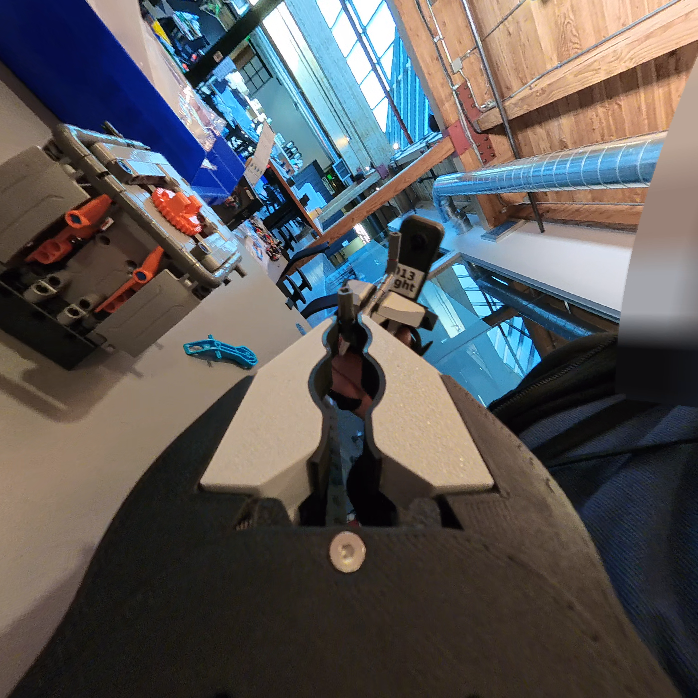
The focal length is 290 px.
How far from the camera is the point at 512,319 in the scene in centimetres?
442.4

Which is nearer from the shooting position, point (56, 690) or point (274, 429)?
point (56, 690)

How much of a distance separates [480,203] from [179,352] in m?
4.524

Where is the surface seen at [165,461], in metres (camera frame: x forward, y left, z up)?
(0.068, 0.043, -0.026)

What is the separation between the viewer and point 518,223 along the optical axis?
367.9cm

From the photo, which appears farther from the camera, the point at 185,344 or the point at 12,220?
the point at 185,344

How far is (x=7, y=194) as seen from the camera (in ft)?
0.412

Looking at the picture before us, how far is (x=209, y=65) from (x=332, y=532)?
160.1cm

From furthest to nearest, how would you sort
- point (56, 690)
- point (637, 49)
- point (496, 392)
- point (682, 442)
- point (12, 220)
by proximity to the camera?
point (496, 392), point (637, 49), point (682, 442), point (12, 220), point (56, 690)

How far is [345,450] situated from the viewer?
9.666 feet

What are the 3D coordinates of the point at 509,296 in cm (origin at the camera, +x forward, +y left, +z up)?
(369.5, -202.5, 66.7)

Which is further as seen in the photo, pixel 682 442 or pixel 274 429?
pixel 682 442

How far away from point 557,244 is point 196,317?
11.868 feet

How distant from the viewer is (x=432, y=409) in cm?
8.2

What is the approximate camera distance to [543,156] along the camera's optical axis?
2188mm

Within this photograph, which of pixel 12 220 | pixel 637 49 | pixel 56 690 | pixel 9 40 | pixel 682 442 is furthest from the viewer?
pixel 637 49

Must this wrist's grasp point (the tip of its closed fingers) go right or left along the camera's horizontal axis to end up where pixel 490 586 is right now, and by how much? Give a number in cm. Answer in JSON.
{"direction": "right", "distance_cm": 2.2}

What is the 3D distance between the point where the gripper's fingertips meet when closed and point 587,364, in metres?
0.283

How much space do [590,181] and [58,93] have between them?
2464 mm

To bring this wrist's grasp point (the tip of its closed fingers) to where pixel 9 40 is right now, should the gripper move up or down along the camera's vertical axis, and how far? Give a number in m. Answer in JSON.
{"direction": "up", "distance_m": 0.270}

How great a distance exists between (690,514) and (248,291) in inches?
20.56

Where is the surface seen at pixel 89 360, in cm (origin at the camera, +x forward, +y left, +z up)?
(18.5, 16.4, -0.7)

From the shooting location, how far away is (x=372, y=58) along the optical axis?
467.0cm

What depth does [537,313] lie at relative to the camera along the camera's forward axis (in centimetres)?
331.6

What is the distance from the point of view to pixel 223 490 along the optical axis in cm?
6.3

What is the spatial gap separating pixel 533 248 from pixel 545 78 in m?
1.467

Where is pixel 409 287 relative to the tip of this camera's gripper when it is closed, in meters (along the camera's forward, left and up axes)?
(0.163, -0.064, 0.051)
